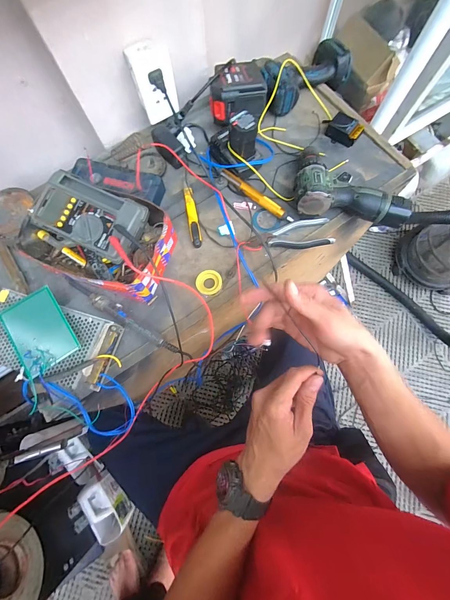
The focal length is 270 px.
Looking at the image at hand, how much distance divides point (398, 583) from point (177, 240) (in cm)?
51.5

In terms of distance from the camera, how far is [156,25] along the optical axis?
0.470 metres

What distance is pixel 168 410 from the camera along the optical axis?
106.3cm

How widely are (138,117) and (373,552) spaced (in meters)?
0.782

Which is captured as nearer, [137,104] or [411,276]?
[137,104]

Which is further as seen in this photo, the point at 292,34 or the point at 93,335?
the point at 292,34

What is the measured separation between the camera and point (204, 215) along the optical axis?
0.539m

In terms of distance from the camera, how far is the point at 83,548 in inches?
26.01

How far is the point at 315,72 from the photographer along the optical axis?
582mm

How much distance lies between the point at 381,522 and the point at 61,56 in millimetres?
772

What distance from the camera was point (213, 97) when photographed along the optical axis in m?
0.520

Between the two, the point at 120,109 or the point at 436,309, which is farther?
the point at 436,309

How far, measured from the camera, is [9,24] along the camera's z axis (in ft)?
1.404

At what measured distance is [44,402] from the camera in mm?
437

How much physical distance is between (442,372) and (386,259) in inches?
20.90

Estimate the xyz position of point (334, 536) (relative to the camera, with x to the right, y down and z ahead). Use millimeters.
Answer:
(114, 245, 277)

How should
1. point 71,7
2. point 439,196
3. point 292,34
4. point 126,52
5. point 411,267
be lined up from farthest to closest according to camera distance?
point 439,196, point 411,267, point 292,34, point 126,52, point 71,7

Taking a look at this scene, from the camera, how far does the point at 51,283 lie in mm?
507

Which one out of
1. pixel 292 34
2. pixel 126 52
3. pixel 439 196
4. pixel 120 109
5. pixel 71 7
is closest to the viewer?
pixel 71 7

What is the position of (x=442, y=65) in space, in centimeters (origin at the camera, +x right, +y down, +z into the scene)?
(35.9, -38.6, 44.1)

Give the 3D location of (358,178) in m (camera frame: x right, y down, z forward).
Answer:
(0.272, -0.247, 0.544)

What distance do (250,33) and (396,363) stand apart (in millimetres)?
1249

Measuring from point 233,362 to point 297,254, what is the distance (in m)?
0.678
